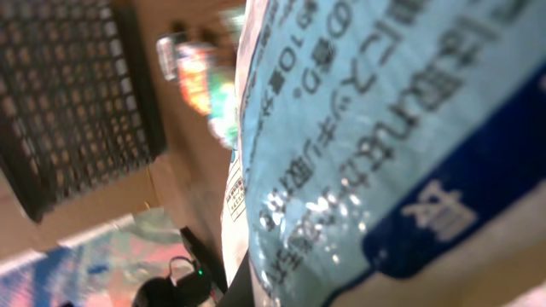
point [148, 134] camera range (cm): 60.0
depth reading for point [79, 18] (cm): 47.9
viewer distance to point [212, 87] (cm): 26.2
